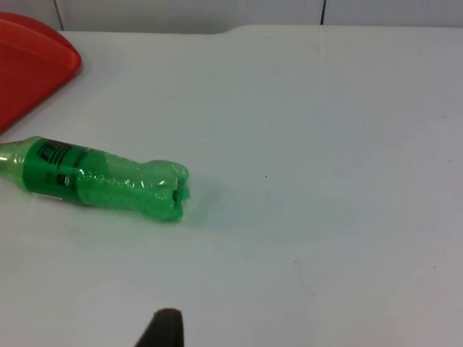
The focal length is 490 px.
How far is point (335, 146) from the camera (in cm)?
55.4
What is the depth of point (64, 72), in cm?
65.0
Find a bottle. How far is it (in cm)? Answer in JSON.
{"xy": [52, 168], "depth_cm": 47.2}
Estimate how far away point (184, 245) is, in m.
0.473
